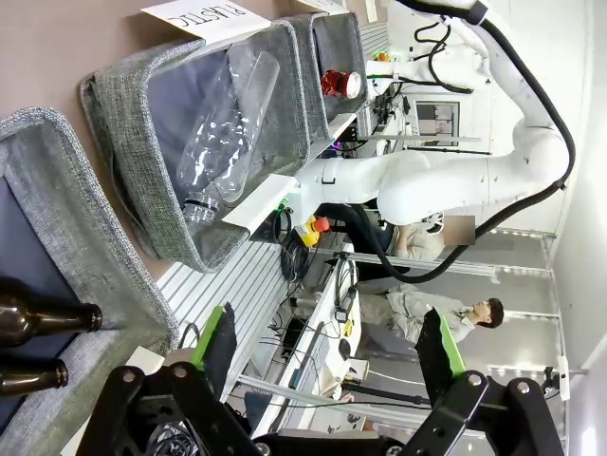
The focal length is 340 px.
(1) Would pixel (x=478, y=119) be farther from the viewpoint than pixel (x=324, y=335)? Reply YES or NO.
Solution: YES.
(2) Say the depth of pixel (x=213, y=124). In feet, please.
Solution: 1.4 feet.
(3) Tell me how far it is between pixel (x=213, y=124) and pixel (x=324, y=335). In feet, please.
Solution: 2.6 feet.
(4) Pixel (x=322, y=379) vs pixel (x=504, y=281): is the first one nearer the camera? Reply YES or NO.
Solution: YES.
(5) What is the distance between pixel (x=548, y=226) and pixel (x=544, y=323), measured point to point (feet)?
Solution: 4.0 feet.
(6) From where this photo was taken, how far away is pixel (x=544, y=323) (feet)?
Solution: 8.7 feet.
